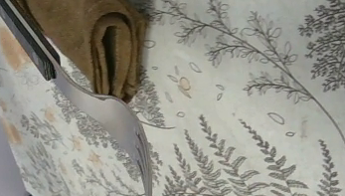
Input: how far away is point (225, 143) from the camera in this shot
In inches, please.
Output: About 9.0 inches
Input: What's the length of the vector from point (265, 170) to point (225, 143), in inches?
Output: About 1.1 inches
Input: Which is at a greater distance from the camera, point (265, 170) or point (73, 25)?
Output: Point (73, 25)
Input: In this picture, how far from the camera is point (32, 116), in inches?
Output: About 17.6 inches
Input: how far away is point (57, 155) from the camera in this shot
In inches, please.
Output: About 17.0 inches
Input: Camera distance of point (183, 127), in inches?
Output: About 9.8 inches
